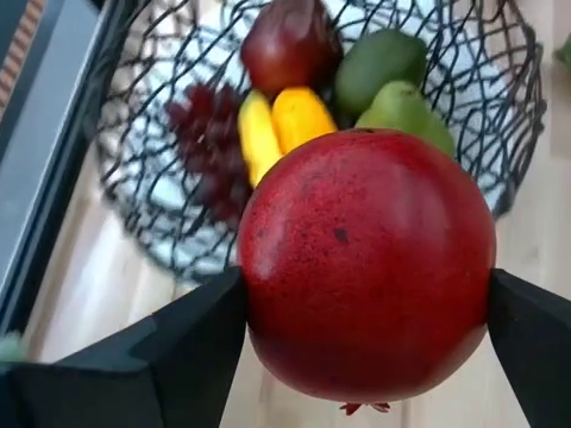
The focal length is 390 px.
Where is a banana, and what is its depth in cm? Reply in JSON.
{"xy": [259, 134], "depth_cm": 30.2}
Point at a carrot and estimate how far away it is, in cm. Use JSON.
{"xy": [302, 117], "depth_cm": 29.7}
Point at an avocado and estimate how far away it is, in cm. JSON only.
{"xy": [378, 65], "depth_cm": 29.5}
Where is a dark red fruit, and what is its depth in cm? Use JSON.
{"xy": [290, 44], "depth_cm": 30.4}
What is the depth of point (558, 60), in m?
0.35
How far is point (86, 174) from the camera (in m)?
0.38
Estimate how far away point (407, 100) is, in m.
0.26
